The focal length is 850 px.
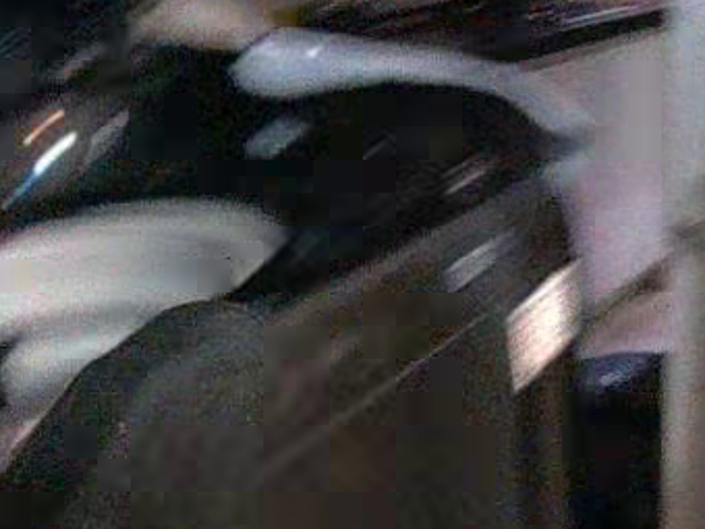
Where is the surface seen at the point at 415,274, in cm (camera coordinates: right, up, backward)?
(3.0, -0.5, -39.1)

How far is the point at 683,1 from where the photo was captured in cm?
46.4

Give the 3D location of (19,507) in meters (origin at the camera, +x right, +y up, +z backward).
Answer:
(-0.025, -0.018, -0.067)

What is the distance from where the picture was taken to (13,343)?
0.782 m

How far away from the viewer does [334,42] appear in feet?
1.916

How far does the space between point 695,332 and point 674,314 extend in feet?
0.061

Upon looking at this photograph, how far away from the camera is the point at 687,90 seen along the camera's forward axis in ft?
1.584

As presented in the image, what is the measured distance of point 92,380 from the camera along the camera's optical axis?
81 millimetres

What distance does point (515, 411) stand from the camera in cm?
47.3

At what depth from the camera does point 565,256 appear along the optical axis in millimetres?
480

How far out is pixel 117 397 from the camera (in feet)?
0.255

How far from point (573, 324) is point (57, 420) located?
0.451 meters

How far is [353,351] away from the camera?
1.196 ft

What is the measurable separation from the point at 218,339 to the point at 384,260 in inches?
11.25

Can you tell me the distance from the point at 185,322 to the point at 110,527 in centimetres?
2.7

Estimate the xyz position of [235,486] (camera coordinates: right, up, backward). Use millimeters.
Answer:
(-12, -24, -92)
